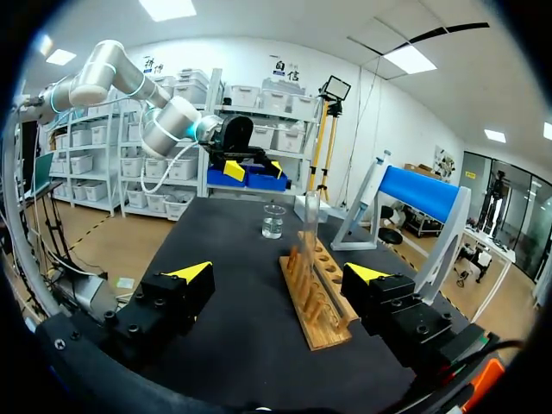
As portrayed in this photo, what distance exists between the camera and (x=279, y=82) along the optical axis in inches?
81.55

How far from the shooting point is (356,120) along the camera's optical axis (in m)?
2.424

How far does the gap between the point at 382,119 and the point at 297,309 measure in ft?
10.580

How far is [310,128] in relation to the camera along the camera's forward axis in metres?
2.119

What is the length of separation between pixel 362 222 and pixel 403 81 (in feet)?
8.571

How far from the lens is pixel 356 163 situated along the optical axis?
265.5cm

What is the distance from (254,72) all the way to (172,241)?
2.409 meters

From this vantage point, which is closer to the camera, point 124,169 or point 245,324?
point 245,324

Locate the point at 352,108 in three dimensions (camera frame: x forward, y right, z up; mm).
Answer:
(2356, 1105, 1416)

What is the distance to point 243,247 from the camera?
0.454 metres

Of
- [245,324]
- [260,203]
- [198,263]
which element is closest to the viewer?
[245,324]

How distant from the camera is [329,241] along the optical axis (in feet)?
1.796

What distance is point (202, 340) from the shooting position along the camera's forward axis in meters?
0.188

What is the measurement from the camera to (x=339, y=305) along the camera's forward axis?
206 mm

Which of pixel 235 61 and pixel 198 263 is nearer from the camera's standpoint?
pixel 198 263

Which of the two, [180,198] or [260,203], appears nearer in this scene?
[260,203]

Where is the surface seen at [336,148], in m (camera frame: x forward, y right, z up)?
(2.506, 0.837, 0.771)

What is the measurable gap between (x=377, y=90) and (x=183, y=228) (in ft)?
10.896

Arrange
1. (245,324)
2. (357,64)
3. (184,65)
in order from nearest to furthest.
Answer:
(245,324)
(184,65)
(357,64)

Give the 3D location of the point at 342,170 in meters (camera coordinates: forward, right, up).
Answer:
(2.623, 0.957, 0.470)

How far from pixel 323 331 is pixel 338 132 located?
2.641m

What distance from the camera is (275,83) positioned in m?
2.067

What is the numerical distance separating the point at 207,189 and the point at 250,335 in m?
1.869
